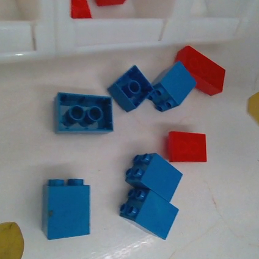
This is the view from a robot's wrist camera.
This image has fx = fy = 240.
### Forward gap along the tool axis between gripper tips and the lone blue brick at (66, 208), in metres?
0.072 m

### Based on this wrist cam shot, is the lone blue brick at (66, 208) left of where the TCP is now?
yes

